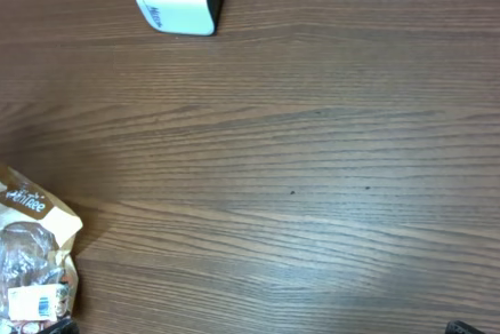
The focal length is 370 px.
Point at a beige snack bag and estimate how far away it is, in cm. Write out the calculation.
Position in the image: (23, 227)
Endpoints: (13, 332), (16, 172)
Span in pixels = √((16 - 13)² + (332 - 172)²) = 160 px
True span ≈ 17.6 cm
Depth = focal length · true span / span in pixels = 370 · 17.6 / 160 = 40.7 cm
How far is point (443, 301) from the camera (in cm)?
34.8
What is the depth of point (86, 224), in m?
0.45
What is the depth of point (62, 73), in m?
0.49
